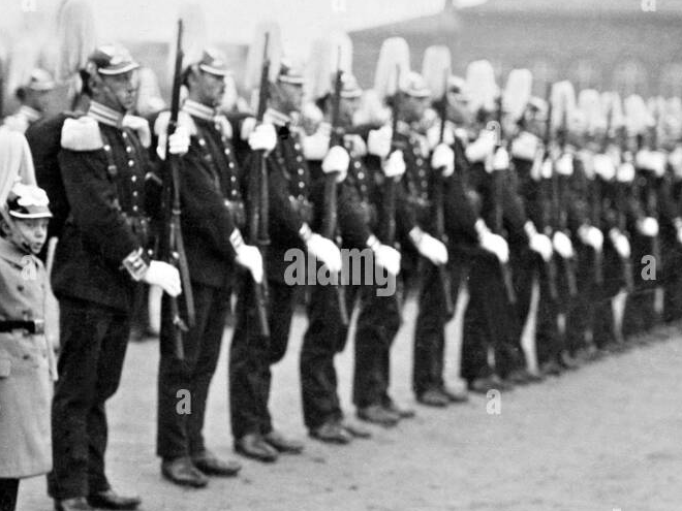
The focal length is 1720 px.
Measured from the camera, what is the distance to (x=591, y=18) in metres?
18.3

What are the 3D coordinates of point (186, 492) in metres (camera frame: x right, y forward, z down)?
(-0.72, 7.93, 1.10)

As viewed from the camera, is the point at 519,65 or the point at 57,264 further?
the point at 519,65

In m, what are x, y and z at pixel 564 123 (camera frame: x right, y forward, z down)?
(1.76, 13.55, -1.04)

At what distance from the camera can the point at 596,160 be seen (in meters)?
13.9

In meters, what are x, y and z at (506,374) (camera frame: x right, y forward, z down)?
(1.18, 12.19, 0.84)

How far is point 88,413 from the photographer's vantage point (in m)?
7.41

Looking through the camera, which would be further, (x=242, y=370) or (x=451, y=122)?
(x=451, y=122)

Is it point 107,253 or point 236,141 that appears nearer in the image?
point 107,253

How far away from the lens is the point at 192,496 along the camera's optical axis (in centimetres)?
787

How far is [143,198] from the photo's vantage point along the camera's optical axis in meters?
7.57

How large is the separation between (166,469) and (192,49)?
2010 mm

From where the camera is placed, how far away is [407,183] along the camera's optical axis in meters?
10.7

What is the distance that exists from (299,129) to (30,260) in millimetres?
3209

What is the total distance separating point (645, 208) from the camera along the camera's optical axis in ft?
49.2

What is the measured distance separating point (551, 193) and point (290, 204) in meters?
4.26

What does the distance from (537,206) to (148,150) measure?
492cm

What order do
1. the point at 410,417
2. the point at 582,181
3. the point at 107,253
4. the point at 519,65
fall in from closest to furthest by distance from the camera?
the point at 107,253 < the point at 410,417 < the point at 582,181 < the point at 519,65

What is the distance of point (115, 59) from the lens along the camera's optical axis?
7351 millimetres

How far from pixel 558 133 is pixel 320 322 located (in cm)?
452

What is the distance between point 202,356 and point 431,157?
10.2 ft

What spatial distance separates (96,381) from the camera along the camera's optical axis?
24.5ft

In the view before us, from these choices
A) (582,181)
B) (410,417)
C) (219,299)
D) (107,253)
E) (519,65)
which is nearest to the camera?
(107,253)
